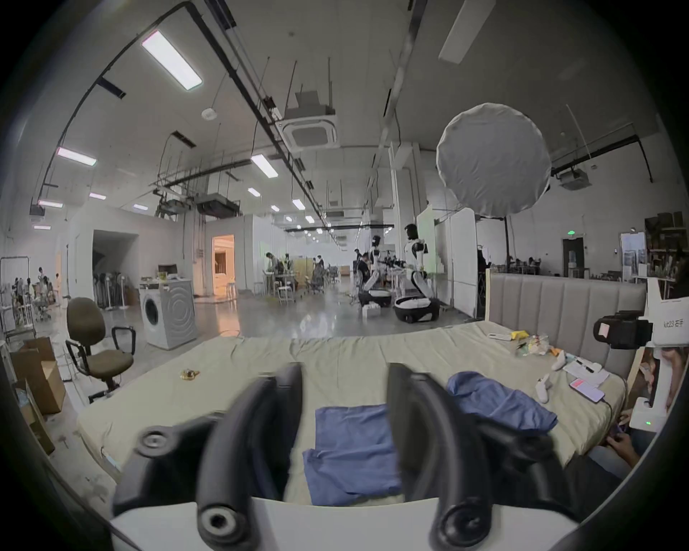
[request] which of pixel (435, 314) and pixel (352, 246) does the camera see from farther away
[reply] pixel (352, 246)
[request] Which of pixel (286, 180) and pixel (223, 170) is at the greater distance from the camera?
[reply] pixel (286, 180)
[request] Give the depth of pixel (351, 222) relative to the camera. (Unit: metres) Number only.
[reply] 8.22
[request] Would you say pixel (494, 227) sits under 10 m away from the camera?
[reply] Yep.
[request] Pixel (435, 314) and pixel (263, 267): distance (metres)? Number only.
[reply] 6.40
